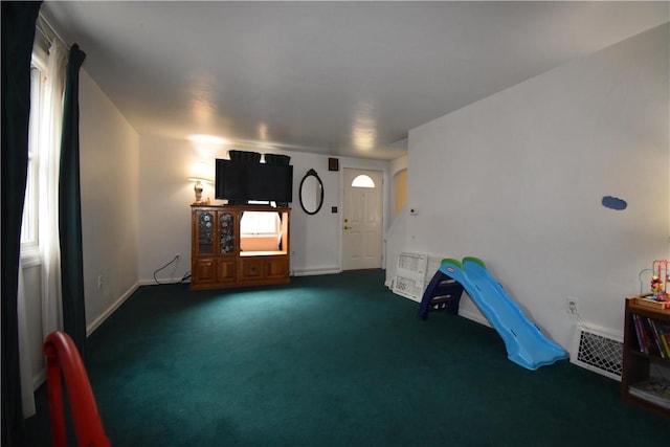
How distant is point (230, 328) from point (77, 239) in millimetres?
1485

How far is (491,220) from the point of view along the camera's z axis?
124 inches

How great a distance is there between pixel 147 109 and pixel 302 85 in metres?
2.04

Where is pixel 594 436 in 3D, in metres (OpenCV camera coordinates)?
(1.36, 1.11, 1.62)

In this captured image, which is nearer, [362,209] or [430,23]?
[430,23]

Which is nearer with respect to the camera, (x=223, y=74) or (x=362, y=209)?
(x=223, y=74)

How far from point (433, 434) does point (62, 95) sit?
3181mm

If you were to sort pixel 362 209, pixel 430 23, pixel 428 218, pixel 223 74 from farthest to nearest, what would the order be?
1. pixel 362 209
2. pixel 428 218
3. pixel 223 74
4. pixel 430 23

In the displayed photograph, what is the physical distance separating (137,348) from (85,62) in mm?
2391

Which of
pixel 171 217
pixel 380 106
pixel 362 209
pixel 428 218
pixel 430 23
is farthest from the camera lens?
pixel 362 209

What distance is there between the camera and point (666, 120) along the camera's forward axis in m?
2.00

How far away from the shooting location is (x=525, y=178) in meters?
2.83

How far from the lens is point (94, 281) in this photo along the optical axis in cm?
296

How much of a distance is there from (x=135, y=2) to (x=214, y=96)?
140 centimetres

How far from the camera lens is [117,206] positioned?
3717 millimetres

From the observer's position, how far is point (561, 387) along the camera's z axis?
207 cm

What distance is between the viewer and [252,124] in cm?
411

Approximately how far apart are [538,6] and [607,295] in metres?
2.03

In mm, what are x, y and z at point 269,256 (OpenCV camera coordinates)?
(-1059, 542, 4996)

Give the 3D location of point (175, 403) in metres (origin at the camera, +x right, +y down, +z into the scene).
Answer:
(-0.95, 1.07, 1.84)

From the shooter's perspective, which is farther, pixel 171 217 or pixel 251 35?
pixel 171 217

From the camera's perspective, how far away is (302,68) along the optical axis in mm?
2564

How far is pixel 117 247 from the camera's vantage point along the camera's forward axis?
3684mm
